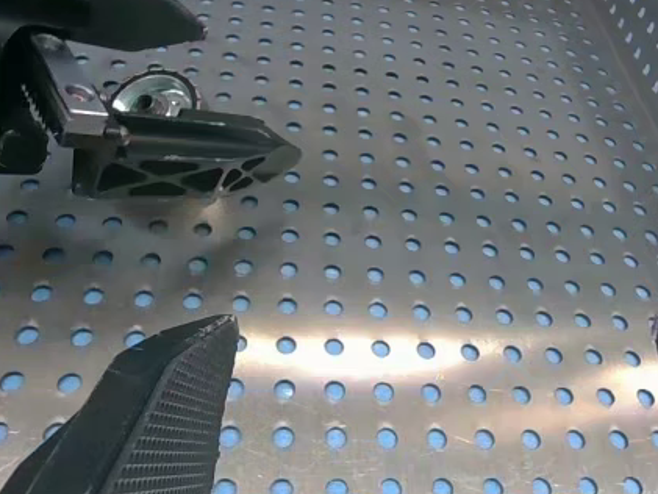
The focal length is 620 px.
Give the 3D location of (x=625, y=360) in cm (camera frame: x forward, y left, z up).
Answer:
(22.5, -11.2, -4.3)

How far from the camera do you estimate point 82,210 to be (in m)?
0.226

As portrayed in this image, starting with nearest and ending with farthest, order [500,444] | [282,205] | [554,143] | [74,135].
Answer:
[74,135] → [500,444] → [282,205] → [554,143]

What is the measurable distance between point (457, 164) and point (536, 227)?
1.83 inches

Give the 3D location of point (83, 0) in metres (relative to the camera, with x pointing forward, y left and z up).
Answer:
(0.170, 0.065, 0.066)

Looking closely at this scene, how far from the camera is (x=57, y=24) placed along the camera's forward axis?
16.6cm

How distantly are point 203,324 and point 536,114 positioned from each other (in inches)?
10.41

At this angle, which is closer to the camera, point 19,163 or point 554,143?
point 19,163

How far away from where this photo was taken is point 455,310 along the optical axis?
227 mm

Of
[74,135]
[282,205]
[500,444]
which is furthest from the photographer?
[282,205]

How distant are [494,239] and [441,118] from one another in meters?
0.078

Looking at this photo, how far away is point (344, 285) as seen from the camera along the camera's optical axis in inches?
8.85

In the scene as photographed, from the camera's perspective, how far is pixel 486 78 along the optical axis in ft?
1.079

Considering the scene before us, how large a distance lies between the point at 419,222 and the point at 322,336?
0.234ft

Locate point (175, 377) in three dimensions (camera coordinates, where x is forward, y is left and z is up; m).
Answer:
(0.079, 0.019, -0.016)

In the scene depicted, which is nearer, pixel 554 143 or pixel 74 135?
pixel 74 135

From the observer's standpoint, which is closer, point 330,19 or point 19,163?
point 19,163

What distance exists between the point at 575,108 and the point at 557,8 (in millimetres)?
106

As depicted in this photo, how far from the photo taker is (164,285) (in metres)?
0.211

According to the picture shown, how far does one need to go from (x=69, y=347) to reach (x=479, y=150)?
0.194 metres

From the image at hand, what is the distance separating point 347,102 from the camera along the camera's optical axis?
0.975ft

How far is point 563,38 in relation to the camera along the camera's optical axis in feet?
1.222

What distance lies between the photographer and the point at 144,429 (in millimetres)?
69
